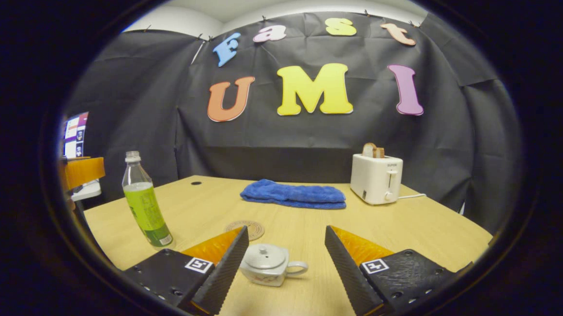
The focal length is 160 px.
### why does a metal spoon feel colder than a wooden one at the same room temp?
Metal conducts heat away from your hand faster than wood does.

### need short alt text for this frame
Gripper facing a tabletop with household items

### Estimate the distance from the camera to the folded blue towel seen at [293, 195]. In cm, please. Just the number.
48.7

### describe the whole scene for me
A two-fingered gripper faces a light wooden table holding a bottle with a green label, a small white teapot, a round coaster, a blue towel and a white toaster with bread in it. Behind the table hangs a dark cloth backdrop with colorful letters spelling "Fast UMI".

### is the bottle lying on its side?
No, the bottle is standing upright.

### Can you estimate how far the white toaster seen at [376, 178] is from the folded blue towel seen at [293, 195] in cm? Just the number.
27.3

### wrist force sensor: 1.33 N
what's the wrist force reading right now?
The wrist force sensor reads 1.33 N.

